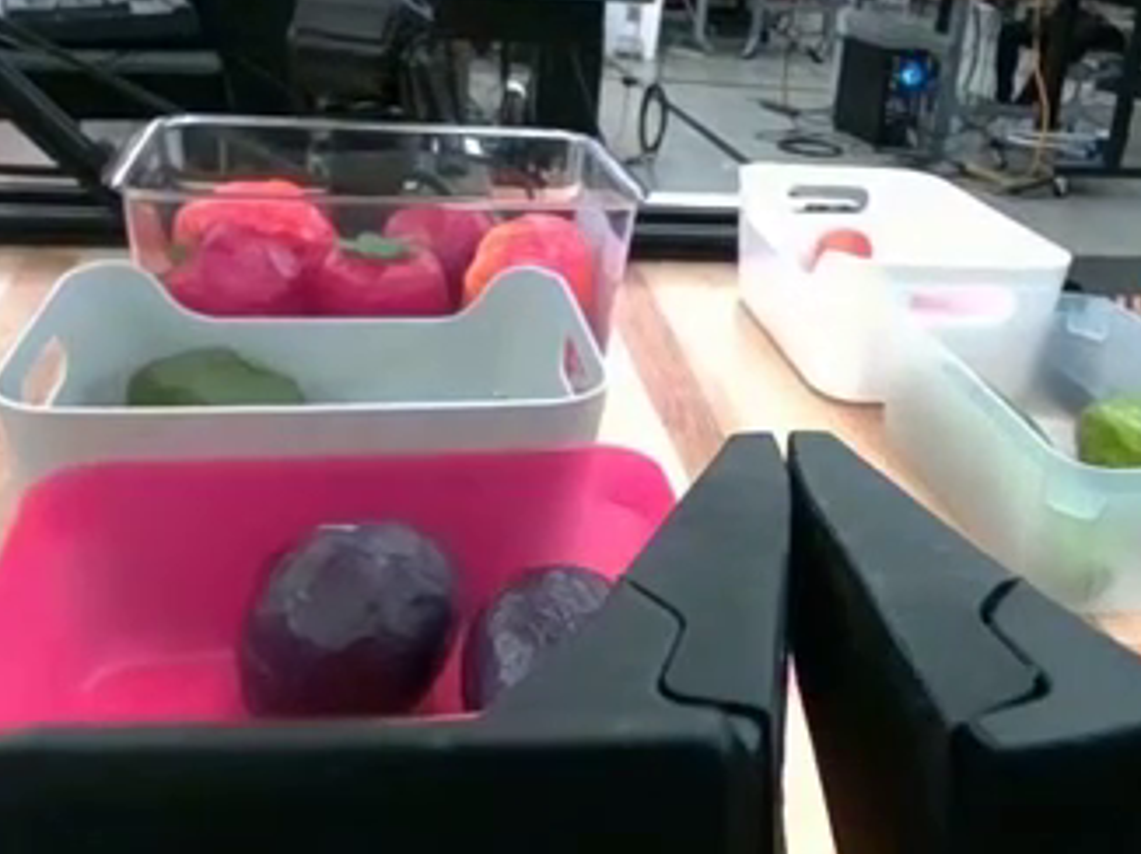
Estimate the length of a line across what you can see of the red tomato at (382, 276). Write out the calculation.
Real size ≈ 6.0 cm
Endpoints: (316, 276), (442, 276)
Apparent size = 442 − 316 = 126 px
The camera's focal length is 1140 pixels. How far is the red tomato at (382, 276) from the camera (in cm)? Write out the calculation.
Distance from the camera = focal length × real size / apparent size = 1140 × 6.0 / 126 = 54.3 cm
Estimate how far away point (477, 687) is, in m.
0.293
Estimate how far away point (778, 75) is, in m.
4.746
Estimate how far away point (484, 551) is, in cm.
37.9
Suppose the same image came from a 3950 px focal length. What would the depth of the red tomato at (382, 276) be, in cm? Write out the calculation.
Distance from the camera = focal length × real size / apparent size = 3950 × 6.0 / 126 = 188.1 cm
